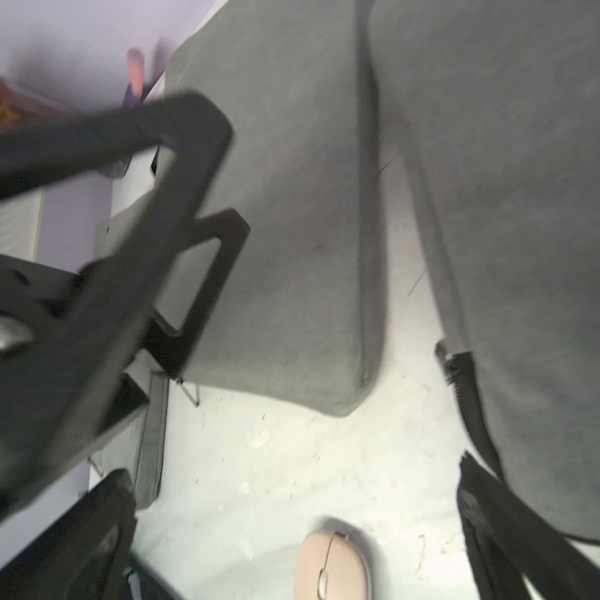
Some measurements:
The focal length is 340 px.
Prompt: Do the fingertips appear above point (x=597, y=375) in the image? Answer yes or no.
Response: no

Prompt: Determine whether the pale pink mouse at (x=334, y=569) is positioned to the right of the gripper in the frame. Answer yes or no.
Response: yes

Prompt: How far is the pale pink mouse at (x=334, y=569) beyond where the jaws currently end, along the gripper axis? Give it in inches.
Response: 2.4 in

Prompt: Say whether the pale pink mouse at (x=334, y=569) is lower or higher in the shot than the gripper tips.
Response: lower

